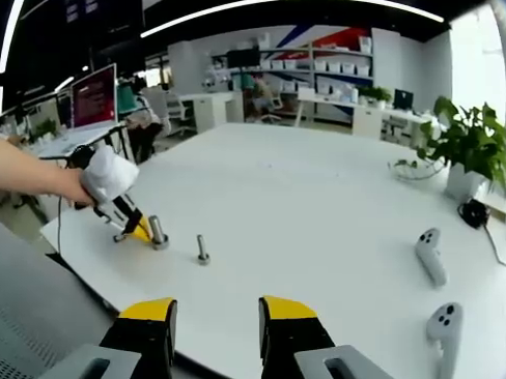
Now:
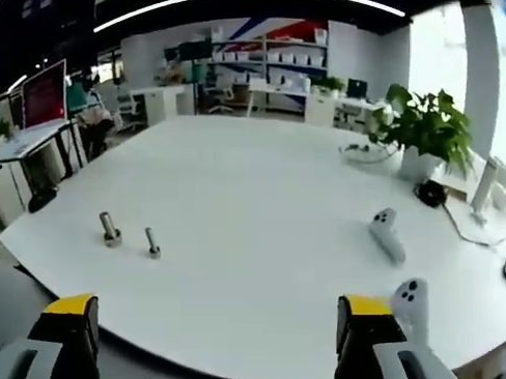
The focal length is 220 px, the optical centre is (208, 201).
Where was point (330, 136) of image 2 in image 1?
[378, 149]
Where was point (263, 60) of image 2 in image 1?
[311, 69]
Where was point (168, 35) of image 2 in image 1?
[215, 42]
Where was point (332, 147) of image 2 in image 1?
[380, 162]
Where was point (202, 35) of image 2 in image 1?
[249, 43]
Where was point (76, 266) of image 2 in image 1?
[121, 267]
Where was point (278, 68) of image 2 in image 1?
[326, 78]
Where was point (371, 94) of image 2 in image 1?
[417, 106]
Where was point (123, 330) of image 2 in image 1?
hidden
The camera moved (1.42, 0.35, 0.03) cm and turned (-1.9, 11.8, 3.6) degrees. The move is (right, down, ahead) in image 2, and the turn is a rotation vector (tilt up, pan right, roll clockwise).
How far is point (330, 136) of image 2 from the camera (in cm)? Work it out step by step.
Same point in image 1: (378, 149)
Lens distortion: too large to triangulate
Estimated depth ≈ 87.3 cm
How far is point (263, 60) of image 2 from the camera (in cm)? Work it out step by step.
Same point in image 1: (311, 69)
Lens distortion: too large to triangulate
Estimated depth ≈ 438.3 cm
